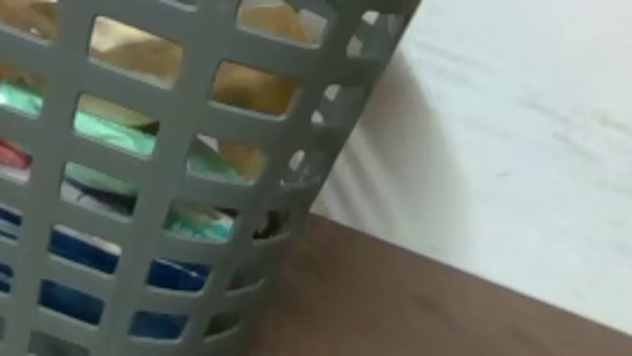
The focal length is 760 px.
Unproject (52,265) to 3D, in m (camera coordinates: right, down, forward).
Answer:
(-0.084, 0.028, 0.233)

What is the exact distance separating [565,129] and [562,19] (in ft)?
0.262

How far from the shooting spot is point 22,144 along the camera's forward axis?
0.214 m

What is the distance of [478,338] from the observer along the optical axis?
53.7 centimetres

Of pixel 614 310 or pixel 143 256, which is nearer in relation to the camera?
pixel 143 256

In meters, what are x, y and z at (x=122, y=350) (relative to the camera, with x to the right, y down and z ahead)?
(-0.065, 0.058, 0.248)

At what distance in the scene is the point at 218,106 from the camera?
20.4 cm

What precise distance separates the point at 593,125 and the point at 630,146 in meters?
0.032

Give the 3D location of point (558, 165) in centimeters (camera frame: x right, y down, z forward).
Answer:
(18.2, -0.8, 59.9)

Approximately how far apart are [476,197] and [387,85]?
11.4 cm

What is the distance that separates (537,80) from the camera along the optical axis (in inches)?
22.89

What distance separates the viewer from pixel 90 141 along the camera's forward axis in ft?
0.691

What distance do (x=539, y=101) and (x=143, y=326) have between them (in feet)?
1.359

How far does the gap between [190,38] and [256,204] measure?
5.5cm

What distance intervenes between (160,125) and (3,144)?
0.188ft

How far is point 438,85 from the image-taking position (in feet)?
1.936

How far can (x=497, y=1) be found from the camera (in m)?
0.566

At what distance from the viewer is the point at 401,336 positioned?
19.78 inches

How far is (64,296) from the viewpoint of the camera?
247 millimetres
